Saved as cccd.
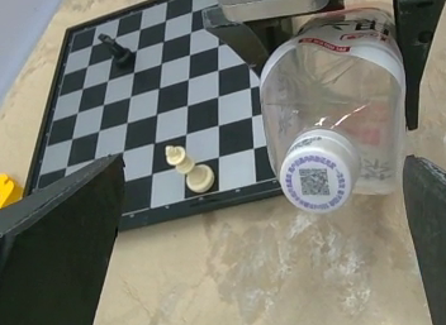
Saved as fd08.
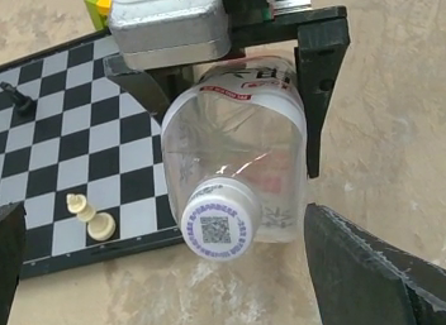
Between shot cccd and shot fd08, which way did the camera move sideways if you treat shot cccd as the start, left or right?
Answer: right
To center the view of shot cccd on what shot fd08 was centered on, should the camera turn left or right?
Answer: right
